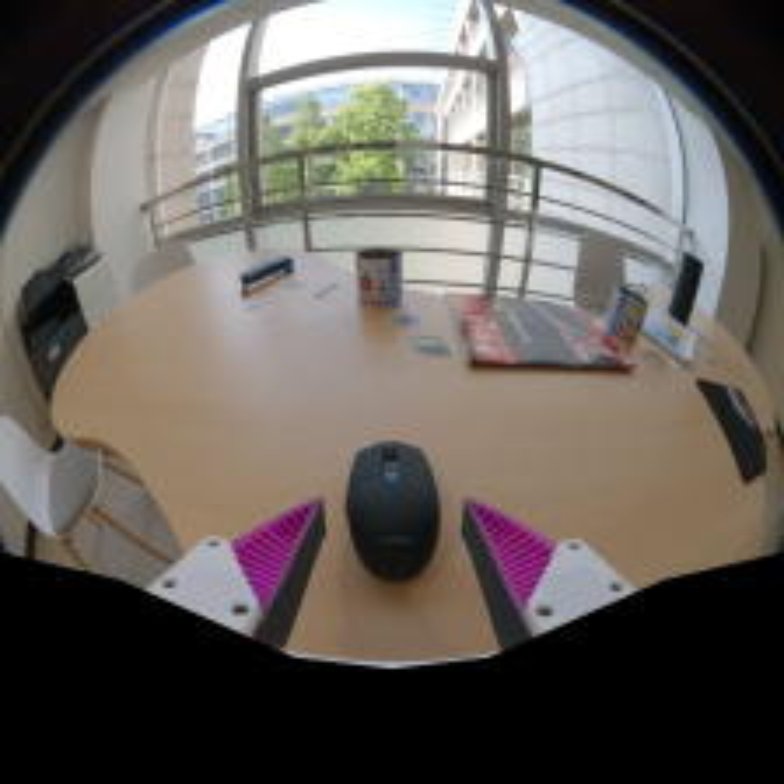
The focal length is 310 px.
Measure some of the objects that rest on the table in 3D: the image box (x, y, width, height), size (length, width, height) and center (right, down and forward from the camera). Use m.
- black computer mouse: [346, 441, 95, 140]; [0.101, 0.059, 0.038]; [0.000, 0.080, 0.200] m

